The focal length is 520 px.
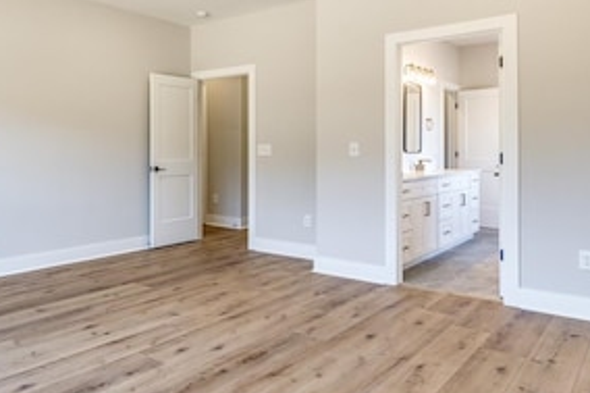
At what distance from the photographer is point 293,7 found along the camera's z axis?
554cm

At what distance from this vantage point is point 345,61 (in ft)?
15.4

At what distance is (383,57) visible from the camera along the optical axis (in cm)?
450

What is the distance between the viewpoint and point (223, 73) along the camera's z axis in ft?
19.9

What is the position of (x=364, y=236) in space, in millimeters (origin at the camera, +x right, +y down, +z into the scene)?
(526, 319, 4757)

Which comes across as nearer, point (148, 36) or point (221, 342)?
point (221, 342)

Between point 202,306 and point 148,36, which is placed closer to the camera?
point 202,306

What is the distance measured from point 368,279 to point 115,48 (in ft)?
11.1

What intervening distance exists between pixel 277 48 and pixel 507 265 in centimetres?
307

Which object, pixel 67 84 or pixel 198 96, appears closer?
pixel 67 84

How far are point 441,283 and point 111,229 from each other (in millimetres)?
3177

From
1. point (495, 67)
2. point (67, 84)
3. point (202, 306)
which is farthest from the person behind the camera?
point (495, 67)

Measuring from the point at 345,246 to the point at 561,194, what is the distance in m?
1.64

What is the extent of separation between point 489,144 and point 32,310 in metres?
6.28

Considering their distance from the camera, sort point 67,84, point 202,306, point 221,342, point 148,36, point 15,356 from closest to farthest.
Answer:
point 15,356, point 221,342, point 202,306, point 67,84, point 148,36

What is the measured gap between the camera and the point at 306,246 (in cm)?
570

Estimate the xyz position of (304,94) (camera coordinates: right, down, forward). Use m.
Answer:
(0.04, -1.10, 5.60)

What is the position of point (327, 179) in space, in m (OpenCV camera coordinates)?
(0.23, -0.17, 4.87)

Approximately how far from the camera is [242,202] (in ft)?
24.5

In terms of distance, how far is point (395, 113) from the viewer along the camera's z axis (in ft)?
14.8

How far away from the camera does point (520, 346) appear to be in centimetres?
343

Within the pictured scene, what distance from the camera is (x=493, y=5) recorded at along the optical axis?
407 cm

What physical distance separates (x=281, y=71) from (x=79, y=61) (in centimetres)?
217
